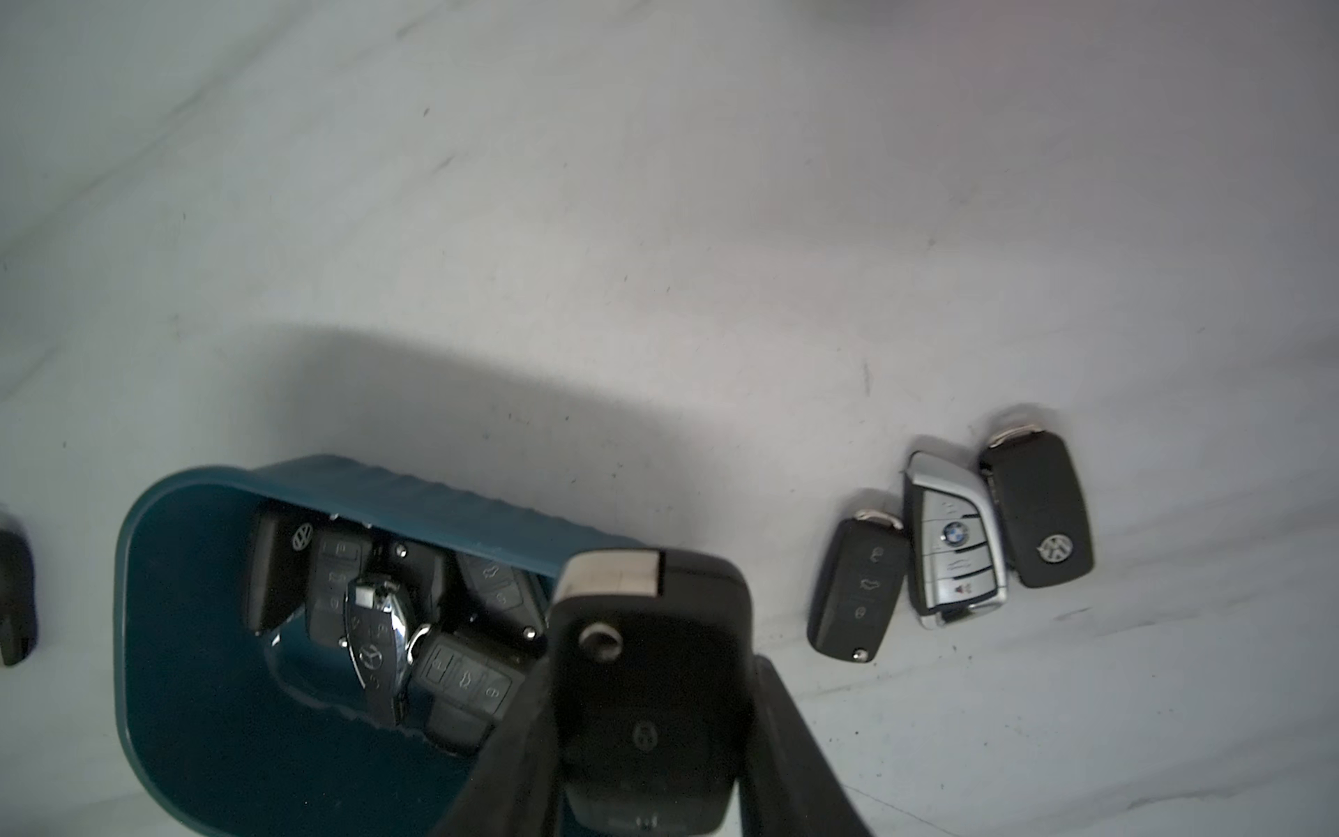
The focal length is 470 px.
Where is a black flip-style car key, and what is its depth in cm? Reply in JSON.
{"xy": [653, 614], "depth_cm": 6.6}
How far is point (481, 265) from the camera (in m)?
0.218
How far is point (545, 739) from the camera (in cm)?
6.8
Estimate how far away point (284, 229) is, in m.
0.223
